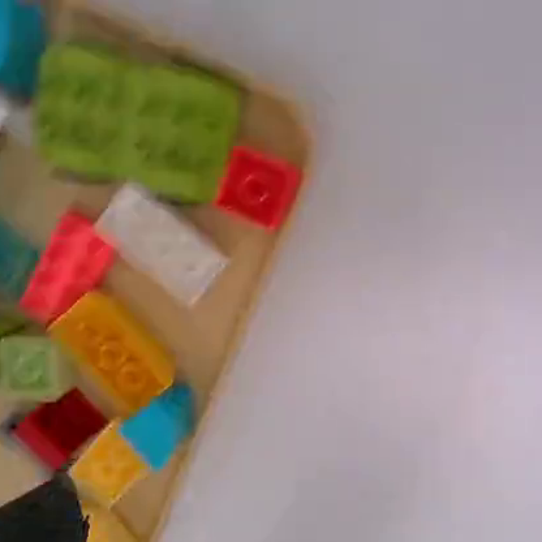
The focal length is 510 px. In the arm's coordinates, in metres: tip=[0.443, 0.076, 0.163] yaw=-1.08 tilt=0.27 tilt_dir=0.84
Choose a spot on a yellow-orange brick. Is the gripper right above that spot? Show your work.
Yellow-orange brick: at (115, 349)
Going straight down, the gripper lands at: (362, 312)
Gap right in the image ≈ -0.131 m
Gap up in the image ≈ -0.017 m
Image right, in the arm's axes = (cos(yaw), sin(yaw)) = (cos(-1.08), sin(-1.08)) = (0.471, -0.882)
Image up, in the arm's axes = (-sin(yaw), cos(yaw)) = (0.882, 0.471)
Move = gap right * image right + gap up * image up = -0.131 * (0.471, -0.882) + (-0.017) * (0.882, 0.471) = (-0.077, 0.108) m
New position = tip + move = (0.443, 0.076) + (-0.077, 0.108) = (0.366, 0.184) m
Length of the move = sqrt((-0.077)^2 + 0.108^2) = 0.133 m
Lined up (within 0.02 m)? 0.133 >= 0.02, so no
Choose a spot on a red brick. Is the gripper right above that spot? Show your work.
Red brick: at (258, 186)
Going straight down, the gripper lands at: (362, 312)
Gap right in the image ≈ -0.049 m
Gap up in the image ≈ 0.066 m
Image right, in the arm's axes = (cos(yaw), sin(yaw)) = (cos(-1.08), sin(-1.08)) = (0.471, -0.882)
Image up, in the arm's axes = (-sin(yaw), cos(yaw)) = (0.882, 0.471)
Move = gap right * image right + gap up * image up = -0.049 * (0.471, -0.882) + 0.066 * (0.882, 0.471) = (0.035, 0.074) m
New position = tip + move = (0.443, 0.076) + (0.035, 0.074) = (0.478, 0.150) m
Length of the move = sqrt(0.035^2 + 0.074^2) = 0.082 m
Lined up (within 0.02 m)? 0.082 >= 0.02, so no
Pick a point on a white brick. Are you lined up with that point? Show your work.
White brick: at (162, 242)
Going straight down, the gripper lands at: (362, 312)
Gap right in the image ≈ -0.103 m
Gap up in the image ≈ 0.039 m
Image right, in the arm's axes = (cos(yaw), sin(yaw)) = (cos(-1.08), sin(-1.08)) = (0.471, -0.882)
Image up, in the arm's axes = (-sin(yaw), cos(yaw)) = (0.882, 0.471)
Move = gap right * image right + gap up * image up = -0.103 * (0.471, -0.882) + 0.039 * (0.882, 0.471) = (-0.014, 0.109) m
New position = tip + move = (0.443, 0.076) + (-0.014, 0.109) = (0.429, 0.185) m
Length of the move = sqrt((-0.014)^2 + 0.109^2) = 0.110 m
Lined up (within 0.02 m)? 0.110 >= 0.02, so no
